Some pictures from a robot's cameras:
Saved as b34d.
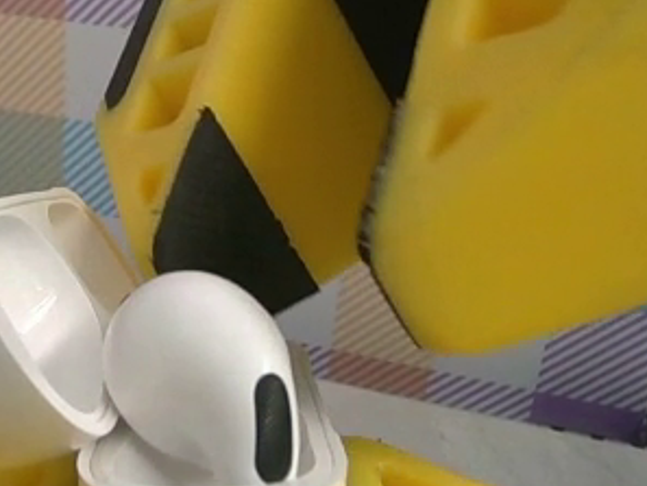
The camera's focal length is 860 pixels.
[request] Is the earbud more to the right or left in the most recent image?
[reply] Left
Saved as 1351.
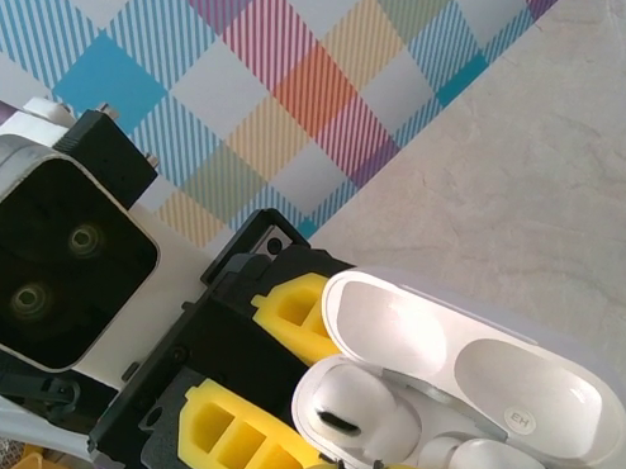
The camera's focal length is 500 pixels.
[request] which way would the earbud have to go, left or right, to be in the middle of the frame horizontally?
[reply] Left
